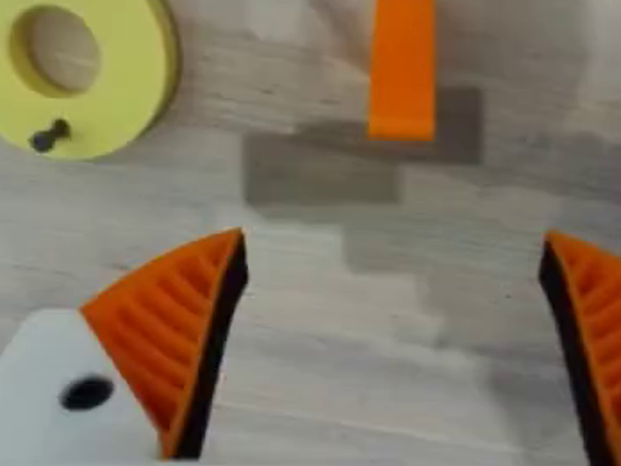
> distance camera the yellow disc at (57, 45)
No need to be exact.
The yellow disc at (57, 45) sits 277mm from the camera.
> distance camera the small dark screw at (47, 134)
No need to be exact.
The small dark screw at (47, 134) sits 269mm from the camera.
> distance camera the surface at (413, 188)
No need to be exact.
The surface at (413, 188) sits 287mm from the camera.
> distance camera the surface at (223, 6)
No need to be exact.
The surface at (223, 6) sits 266mm from the camera.
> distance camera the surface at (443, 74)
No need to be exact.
The surface at (443, 74) sits 266mm from the camera.
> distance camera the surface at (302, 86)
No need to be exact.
The surface at (302, 86) sits 275mm from the camera.
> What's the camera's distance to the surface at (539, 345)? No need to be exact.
The range from the camera to the surface at (539, 345) is 313mm.
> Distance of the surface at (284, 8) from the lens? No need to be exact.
The distance from the camera to the surface at (284, 8) comes out to 263mm.
